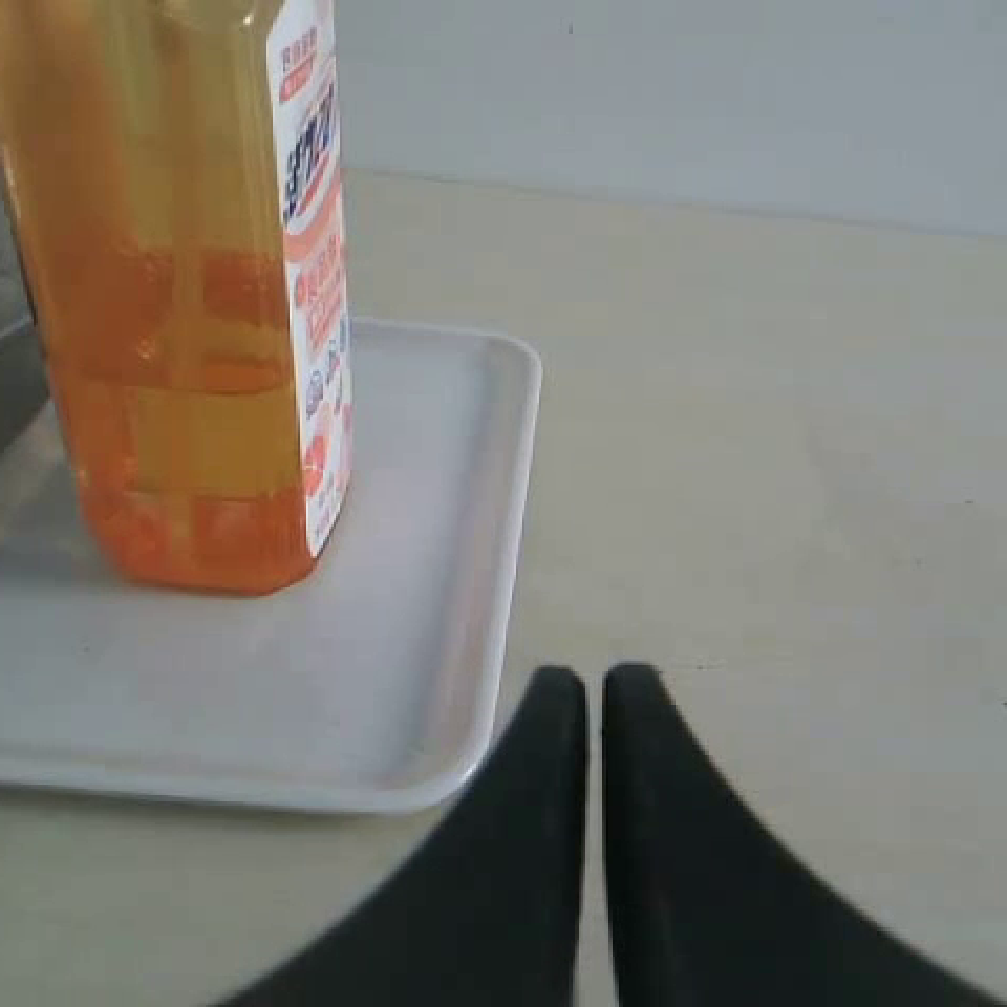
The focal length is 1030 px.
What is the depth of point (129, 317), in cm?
28.9
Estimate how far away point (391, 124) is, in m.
0.650
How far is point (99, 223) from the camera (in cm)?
27.2
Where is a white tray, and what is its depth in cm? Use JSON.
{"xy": [336, 693], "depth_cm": 32.9}
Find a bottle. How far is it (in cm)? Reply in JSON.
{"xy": [162, 131], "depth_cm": 25.9}
